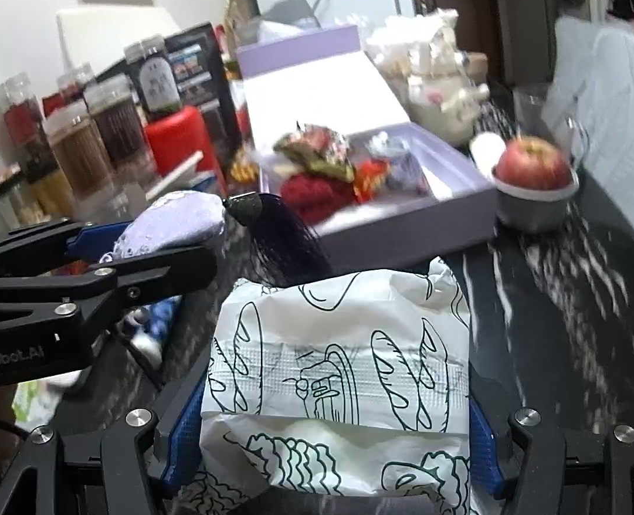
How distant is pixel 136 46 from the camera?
368 millimetres

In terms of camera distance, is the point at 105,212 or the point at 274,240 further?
the point at 105,212

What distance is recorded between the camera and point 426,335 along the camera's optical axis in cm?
8.5

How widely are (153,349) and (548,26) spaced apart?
134.42 inches

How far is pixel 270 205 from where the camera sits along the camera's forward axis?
0.18 metres

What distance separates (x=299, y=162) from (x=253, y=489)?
1.261 ft

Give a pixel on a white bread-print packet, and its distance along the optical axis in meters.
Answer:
(341, 375), 0.086 meters

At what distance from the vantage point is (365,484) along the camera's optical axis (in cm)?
7.5

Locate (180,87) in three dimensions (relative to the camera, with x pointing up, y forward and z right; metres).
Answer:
(0.270, 0.506, -0.222)

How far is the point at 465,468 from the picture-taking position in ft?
0.23

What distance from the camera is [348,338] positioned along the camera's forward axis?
88 millimetres

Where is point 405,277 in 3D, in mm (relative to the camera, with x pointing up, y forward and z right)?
(-5, 92, 23)

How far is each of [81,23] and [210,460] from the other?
0.72 m

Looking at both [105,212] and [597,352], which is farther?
[105,212]

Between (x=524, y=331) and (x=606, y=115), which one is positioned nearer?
(x=524, y=331)

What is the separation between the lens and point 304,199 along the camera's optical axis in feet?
1.31

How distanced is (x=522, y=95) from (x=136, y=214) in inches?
18.55

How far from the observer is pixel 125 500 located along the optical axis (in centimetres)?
5.0
